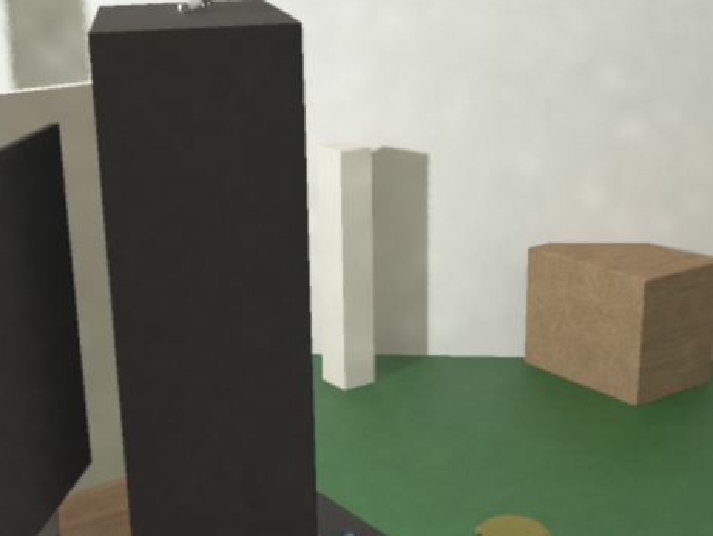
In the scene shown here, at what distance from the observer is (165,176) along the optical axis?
951 mm

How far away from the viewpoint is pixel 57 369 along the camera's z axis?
3.500ft

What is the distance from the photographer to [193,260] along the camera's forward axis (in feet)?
3.192

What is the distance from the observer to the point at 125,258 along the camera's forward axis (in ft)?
3.159

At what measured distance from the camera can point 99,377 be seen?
1728 mm

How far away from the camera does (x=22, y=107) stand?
1579 mm
